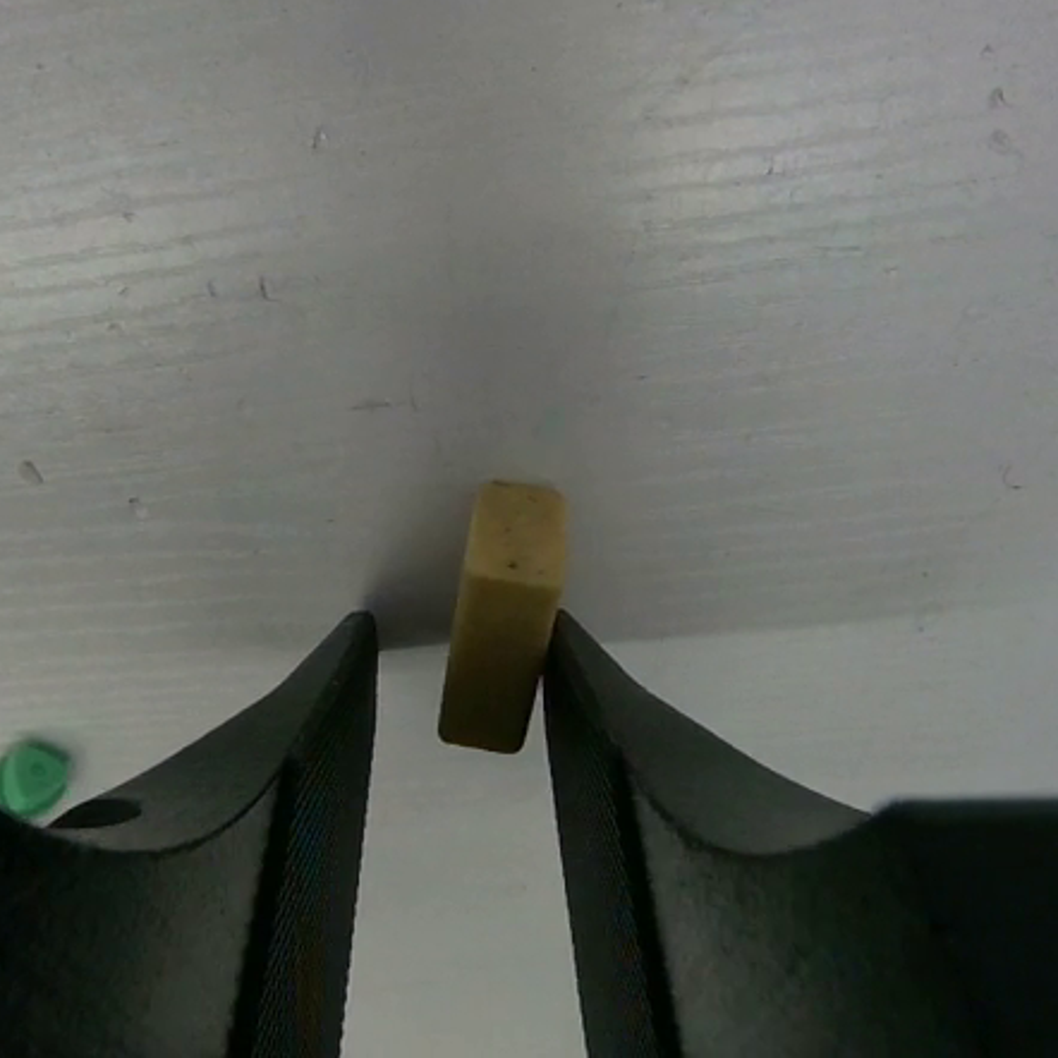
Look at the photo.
Query: To grasp the eraser, what opening width is needed? Answer in millimeters. Digits only.
Result: 13
Query: Check the length of the eraser. Answer in millimeters. Digits only.
Result: 38
